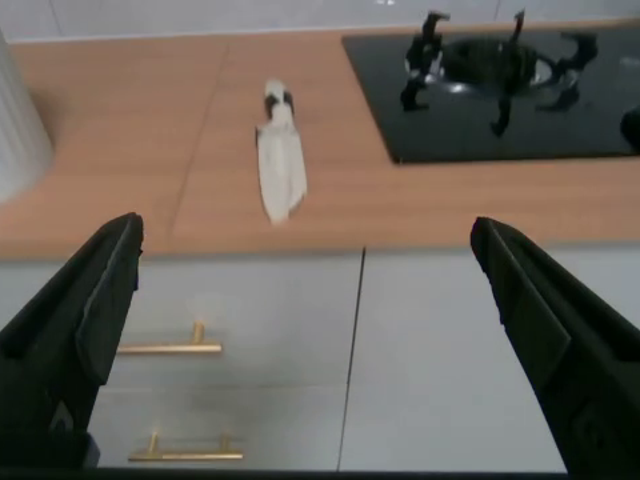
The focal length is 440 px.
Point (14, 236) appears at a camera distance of 31.3cm.
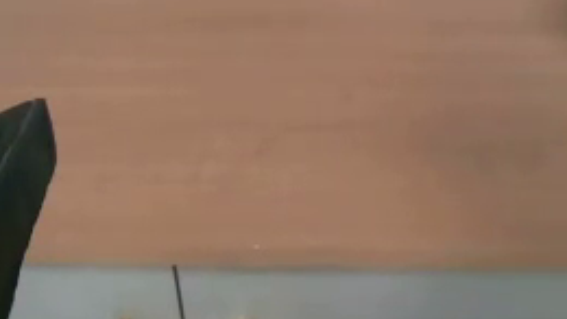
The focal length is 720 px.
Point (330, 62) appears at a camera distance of 55.6cm.
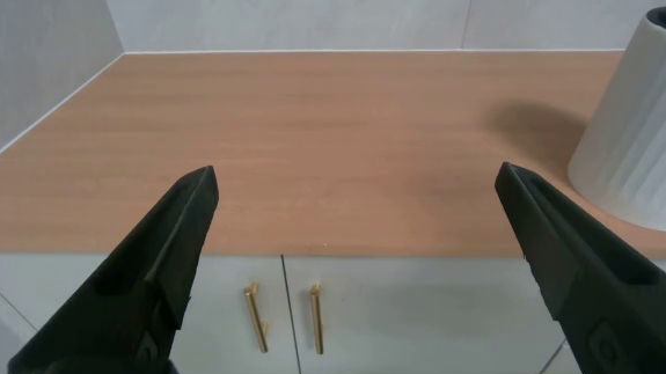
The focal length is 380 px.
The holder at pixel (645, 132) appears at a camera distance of 38.1cm.
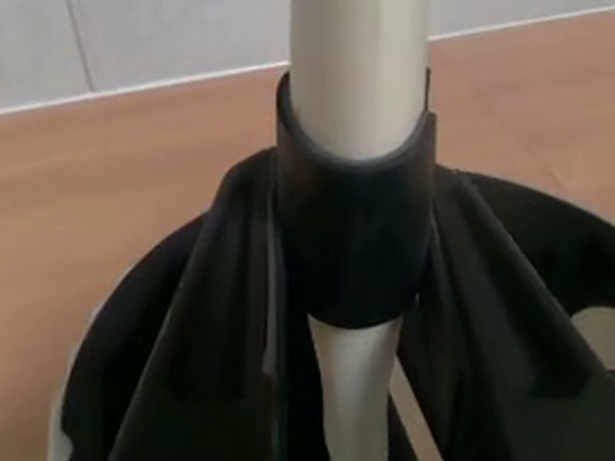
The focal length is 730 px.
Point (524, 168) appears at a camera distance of 54.2cm.
